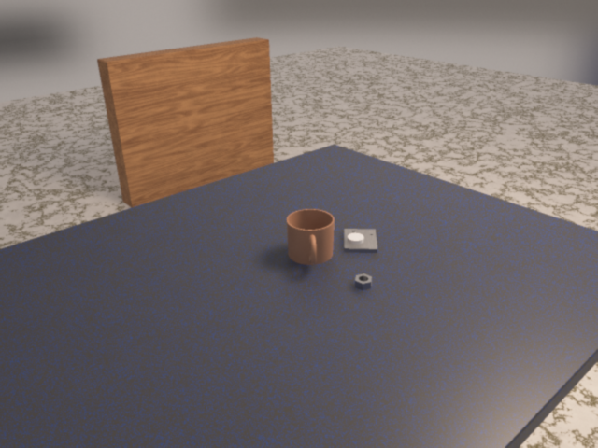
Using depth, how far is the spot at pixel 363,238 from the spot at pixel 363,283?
about 14.5 cm
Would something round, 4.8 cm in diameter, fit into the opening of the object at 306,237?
yes
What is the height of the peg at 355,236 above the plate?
about 0.8 cm
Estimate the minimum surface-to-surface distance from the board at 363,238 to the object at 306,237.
about 2.1 cm
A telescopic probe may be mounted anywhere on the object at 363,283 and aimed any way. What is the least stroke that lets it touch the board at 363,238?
about 9.2 cm
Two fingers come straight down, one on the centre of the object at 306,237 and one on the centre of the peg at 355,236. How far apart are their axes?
about 8.9 cm
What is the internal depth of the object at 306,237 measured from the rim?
about 6.2 cm
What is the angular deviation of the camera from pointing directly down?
about 63 degrees
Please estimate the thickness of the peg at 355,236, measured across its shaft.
about 3.0 cm
